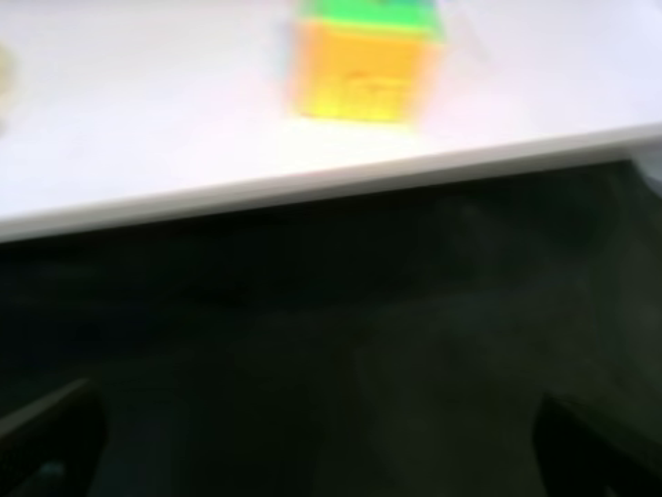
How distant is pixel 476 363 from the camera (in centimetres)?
25.9

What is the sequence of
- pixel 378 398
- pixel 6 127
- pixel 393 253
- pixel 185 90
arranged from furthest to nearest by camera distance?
pixel 393 253 > pixel 378 398 > pixel 185 90 > pixel 6 127

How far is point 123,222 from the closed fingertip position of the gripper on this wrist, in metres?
0.12

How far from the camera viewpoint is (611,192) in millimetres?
362

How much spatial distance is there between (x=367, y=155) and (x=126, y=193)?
10.5 cm

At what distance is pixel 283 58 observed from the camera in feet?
0.79

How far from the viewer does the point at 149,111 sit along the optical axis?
0.20 meters

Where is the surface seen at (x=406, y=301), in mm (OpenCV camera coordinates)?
(46, 32, 277)

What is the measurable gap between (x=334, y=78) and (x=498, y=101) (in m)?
0.11

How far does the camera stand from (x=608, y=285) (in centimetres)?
30.5

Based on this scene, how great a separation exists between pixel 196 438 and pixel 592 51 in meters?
0.33

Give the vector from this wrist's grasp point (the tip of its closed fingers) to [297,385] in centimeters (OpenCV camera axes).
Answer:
(-1.6, 4.1, 13.9)

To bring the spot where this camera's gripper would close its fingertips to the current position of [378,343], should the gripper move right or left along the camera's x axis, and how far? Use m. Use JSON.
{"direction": "right", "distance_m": 0.029}

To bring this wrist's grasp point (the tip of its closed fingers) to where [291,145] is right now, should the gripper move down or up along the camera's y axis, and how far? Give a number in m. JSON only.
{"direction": "up", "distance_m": 0.078}

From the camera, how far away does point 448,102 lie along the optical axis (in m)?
0.24

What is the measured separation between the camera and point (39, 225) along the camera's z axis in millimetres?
171

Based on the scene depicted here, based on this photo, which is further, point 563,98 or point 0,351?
point 563,98

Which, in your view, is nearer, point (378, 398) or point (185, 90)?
point (185, 90)

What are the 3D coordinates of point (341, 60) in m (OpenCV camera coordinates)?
(0.004, -0.078, 0.187)

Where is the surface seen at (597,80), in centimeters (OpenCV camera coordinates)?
(16.4, -10.3, 28.1)

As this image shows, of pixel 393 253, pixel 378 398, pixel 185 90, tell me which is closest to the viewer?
pixel 185 90

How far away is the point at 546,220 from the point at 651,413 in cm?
14.0

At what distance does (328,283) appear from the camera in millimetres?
277

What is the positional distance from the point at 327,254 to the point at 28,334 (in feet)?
0.57

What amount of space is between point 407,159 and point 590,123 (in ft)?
0.39

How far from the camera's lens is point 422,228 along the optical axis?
0.31 meters
